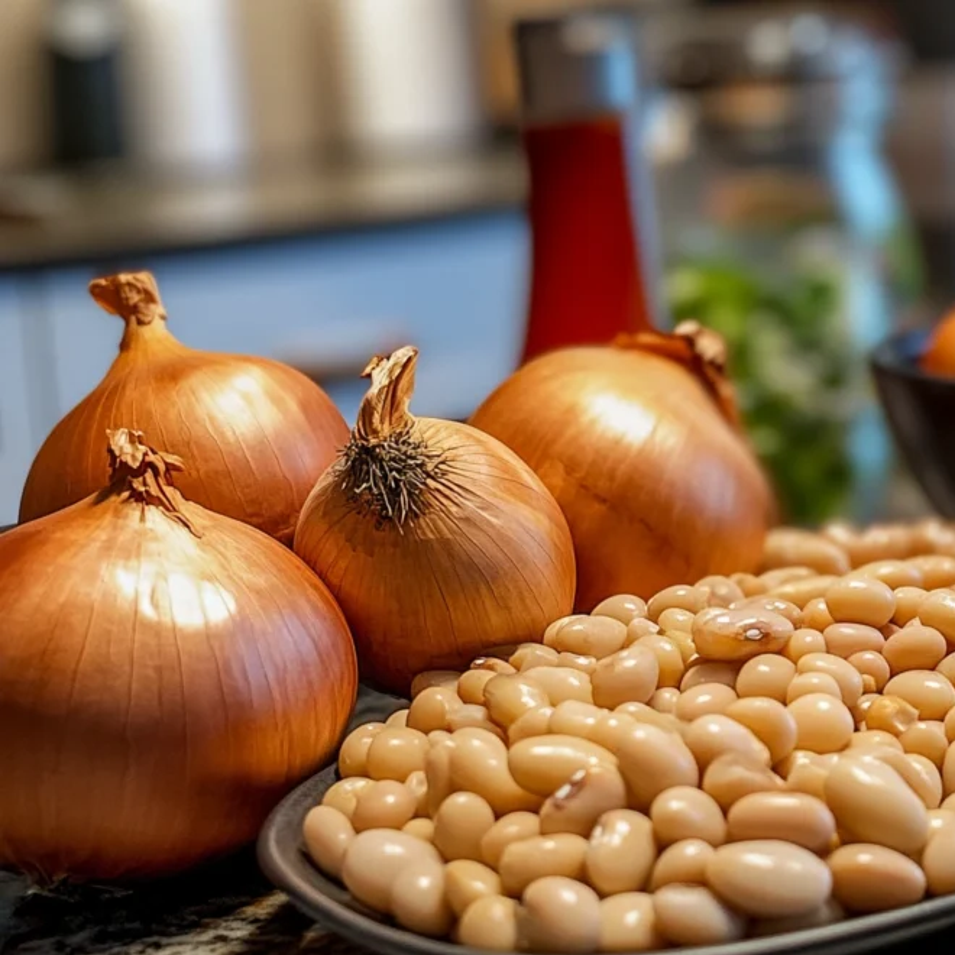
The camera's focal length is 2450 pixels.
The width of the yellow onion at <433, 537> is 72 millimetres.
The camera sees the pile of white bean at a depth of 549 millimetres.
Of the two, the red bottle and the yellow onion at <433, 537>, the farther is the red bottle.
